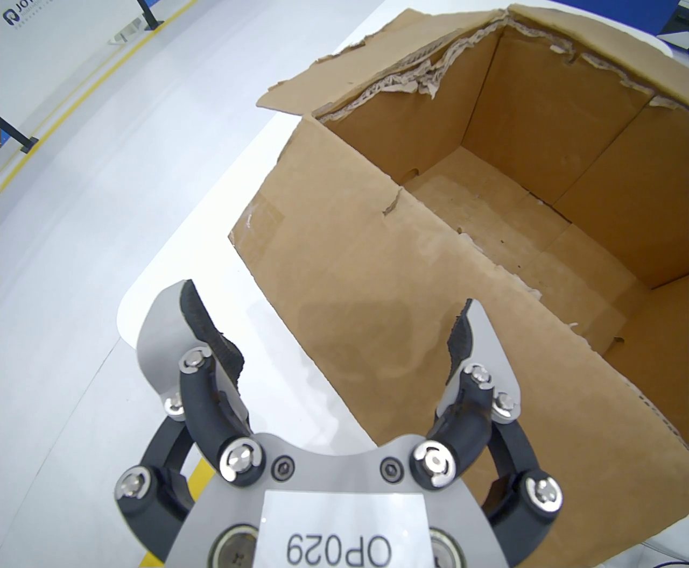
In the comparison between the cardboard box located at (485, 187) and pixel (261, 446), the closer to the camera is pixel (261, 446).
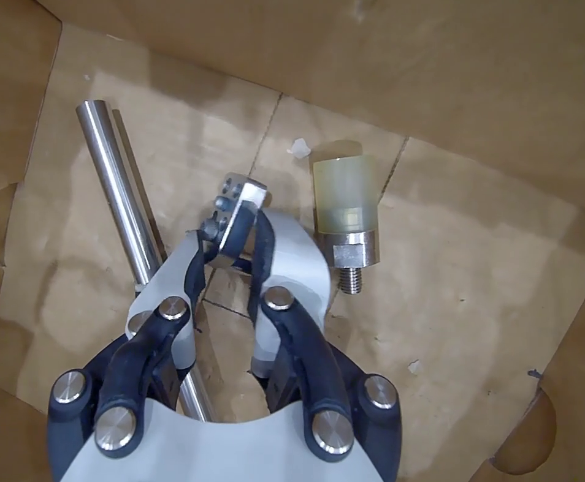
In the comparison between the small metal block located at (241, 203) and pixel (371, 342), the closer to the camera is the small metal block located at (241, 203).
